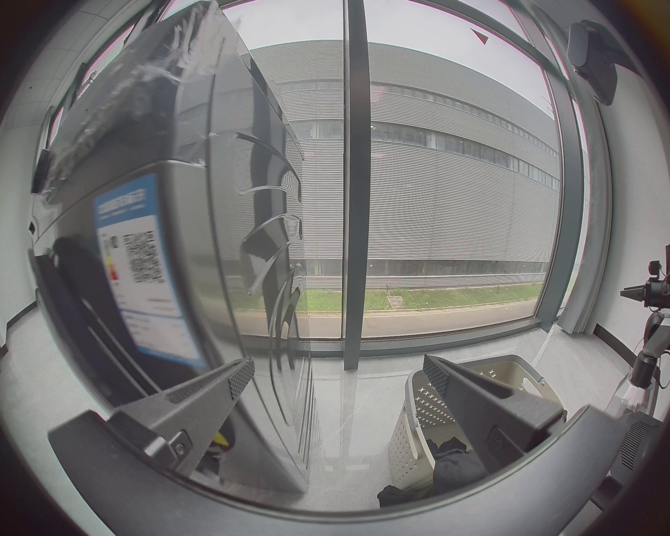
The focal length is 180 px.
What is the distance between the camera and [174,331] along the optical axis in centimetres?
7.9

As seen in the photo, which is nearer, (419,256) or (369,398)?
(369,398)

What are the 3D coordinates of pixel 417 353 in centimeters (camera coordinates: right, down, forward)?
(43.3, 44.7, 84.2)

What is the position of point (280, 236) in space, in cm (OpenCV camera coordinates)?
(-7.3, -4.2, 23.7)

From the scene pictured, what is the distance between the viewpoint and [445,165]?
2.058 ft

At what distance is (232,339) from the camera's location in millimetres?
108

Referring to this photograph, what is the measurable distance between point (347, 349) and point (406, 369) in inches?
12.27

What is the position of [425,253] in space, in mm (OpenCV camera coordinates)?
(405, -65, 755)

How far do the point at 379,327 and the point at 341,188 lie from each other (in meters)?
0.67

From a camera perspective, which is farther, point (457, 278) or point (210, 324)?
point (457, 278)

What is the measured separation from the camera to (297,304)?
0.36m

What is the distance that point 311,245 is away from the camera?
72.4cm

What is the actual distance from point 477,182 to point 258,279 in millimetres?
955

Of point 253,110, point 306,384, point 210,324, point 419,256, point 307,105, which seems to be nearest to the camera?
point 210,324

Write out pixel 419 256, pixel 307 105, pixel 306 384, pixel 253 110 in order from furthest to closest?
pixel 419 256, pixel 307 105, pixel 306 384, pixel 253 110

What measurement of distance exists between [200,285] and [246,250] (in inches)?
2.40

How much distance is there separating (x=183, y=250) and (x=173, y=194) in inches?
1.03

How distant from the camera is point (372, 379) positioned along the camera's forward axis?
713 millimetres

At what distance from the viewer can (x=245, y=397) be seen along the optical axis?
0.12m

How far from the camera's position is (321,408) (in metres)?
0.58

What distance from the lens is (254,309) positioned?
149mm

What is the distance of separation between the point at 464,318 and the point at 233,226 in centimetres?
116.1
